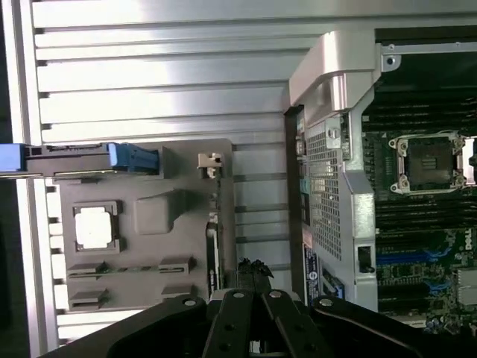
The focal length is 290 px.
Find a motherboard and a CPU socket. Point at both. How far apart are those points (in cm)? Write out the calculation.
Motherboard: at (419, 145), depth ≈ 36.5 cm
CPU socket: at (431, 164), depth ≈ 36.6 cm
Offset in the image plane ≈ 2.8 cm
Depth offset = 36.6 − 36.5 = 0.1 cm
Distance = √(offset in the image plane² + depth offset²) = √(2.8² + 0.1²) = 2.8 cm
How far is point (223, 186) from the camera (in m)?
0.374
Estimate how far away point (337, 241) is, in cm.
24.9
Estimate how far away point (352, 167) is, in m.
0.229
